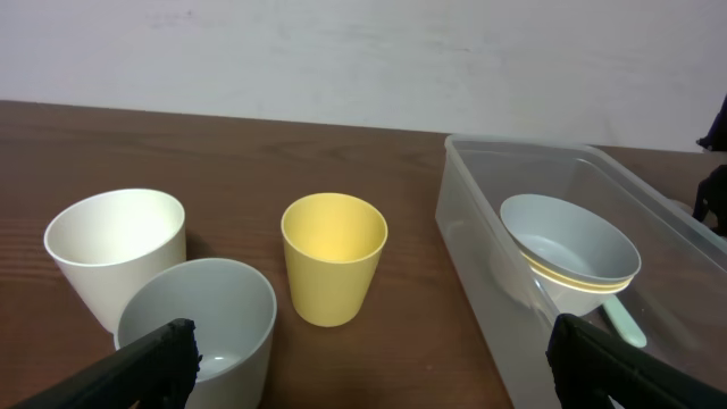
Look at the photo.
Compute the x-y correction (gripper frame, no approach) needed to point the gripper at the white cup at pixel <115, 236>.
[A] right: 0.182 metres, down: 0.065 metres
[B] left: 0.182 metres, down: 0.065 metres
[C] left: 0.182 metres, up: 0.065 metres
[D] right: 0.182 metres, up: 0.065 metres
B

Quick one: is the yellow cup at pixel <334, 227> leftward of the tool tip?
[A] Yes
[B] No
A

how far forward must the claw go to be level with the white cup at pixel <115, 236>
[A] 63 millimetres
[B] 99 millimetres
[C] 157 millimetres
C

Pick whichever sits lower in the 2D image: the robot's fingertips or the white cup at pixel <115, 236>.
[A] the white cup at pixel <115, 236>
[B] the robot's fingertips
B

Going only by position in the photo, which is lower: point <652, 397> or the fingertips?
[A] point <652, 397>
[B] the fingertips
A

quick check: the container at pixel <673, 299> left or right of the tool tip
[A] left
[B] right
B

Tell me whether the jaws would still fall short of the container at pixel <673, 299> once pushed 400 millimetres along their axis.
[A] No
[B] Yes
A

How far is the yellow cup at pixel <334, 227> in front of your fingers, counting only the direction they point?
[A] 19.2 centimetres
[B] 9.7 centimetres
A

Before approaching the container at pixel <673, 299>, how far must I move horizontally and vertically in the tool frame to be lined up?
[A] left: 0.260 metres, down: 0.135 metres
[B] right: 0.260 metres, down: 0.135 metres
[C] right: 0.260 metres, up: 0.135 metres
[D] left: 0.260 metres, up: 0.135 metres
B

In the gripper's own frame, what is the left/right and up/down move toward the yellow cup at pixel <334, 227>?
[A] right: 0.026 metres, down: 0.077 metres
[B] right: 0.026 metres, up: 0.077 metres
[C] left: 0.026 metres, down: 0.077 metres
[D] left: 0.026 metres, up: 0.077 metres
C

